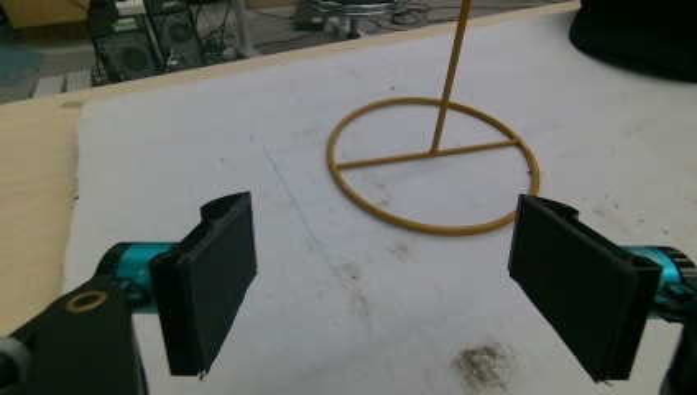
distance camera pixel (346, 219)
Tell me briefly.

Pixel (346, 219) has a depth from the camera of 23.4 centimetres.

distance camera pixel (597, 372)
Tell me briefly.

Pixel (597, 372) has a depth from the camera of 7.0 centimetres.

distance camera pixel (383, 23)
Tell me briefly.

Pixel (383, 23) has a depth from the camera of 225.4 centimetres.

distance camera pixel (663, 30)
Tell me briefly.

Pixel (663, 30) has a depth from the camera of 38.9 centimetres.

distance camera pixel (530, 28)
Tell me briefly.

Pixel (530, 28) has a depth from the camera of 48.0 centimetres.

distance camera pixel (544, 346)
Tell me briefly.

Pixel (544, 346) has a depth from the camera of 17.8 centimetres.

